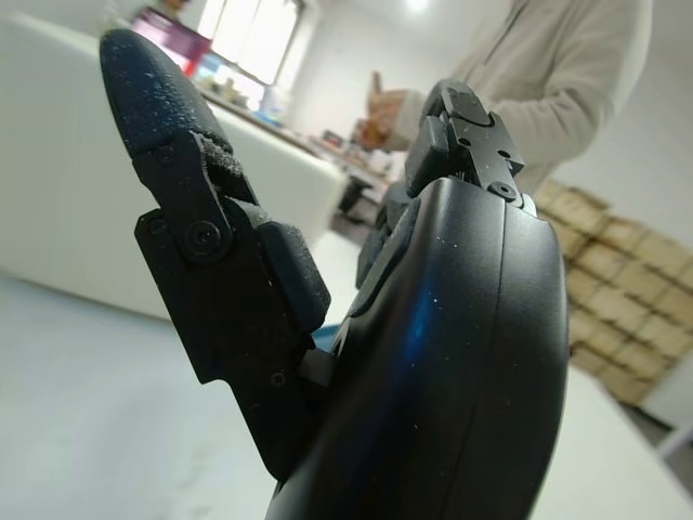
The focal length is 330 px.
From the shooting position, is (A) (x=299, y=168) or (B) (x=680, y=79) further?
(B) (x=680, y=79)

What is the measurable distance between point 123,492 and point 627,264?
3.540 meters

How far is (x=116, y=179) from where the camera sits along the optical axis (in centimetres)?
20.7

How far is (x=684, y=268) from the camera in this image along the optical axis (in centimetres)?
239.3

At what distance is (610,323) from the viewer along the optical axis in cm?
281.5

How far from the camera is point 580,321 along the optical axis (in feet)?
9.714

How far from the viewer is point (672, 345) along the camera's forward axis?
8.358 feet

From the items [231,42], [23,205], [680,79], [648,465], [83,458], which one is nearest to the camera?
[83,458]

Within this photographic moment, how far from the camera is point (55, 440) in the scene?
0.506 ft

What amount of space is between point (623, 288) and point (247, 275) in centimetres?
359.8

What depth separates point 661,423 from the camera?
2.714 meters

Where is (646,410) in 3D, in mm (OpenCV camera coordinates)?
(2759, 1376, 2783)

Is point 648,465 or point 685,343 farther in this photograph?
point 685,343

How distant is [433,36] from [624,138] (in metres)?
1.882

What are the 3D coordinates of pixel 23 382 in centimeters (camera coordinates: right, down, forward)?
(-16.8, 6.9, 17.0)

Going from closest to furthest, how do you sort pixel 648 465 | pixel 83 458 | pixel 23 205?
pixel 83 458 → pixel 23 205 → pixel 648 465

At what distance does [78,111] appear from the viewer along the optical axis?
186mm

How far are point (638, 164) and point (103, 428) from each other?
141.00 inches

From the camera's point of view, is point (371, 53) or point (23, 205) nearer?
point (23, 205)

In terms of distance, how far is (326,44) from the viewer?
3084mm

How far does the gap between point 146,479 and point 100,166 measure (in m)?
0.180

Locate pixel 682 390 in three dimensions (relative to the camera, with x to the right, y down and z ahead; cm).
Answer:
(287.4, 112.5, 256.8)

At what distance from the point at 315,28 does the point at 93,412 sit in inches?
141.27
